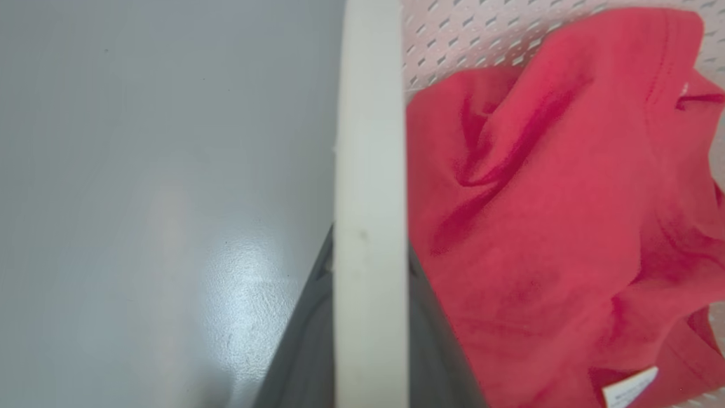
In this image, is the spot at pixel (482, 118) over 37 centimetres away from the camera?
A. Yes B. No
B
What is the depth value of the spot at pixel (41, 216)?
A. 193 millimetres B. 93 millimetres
A
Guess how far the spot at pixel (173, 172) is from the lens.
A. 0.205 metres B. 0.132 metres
A
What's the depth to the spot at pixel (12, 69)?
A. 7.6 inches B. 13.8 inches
A
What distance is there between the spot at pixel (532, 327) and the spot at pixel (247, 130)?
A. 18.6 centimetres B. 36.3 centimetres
A
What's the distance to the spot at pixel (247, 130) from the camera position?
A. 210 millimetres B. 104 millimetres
A
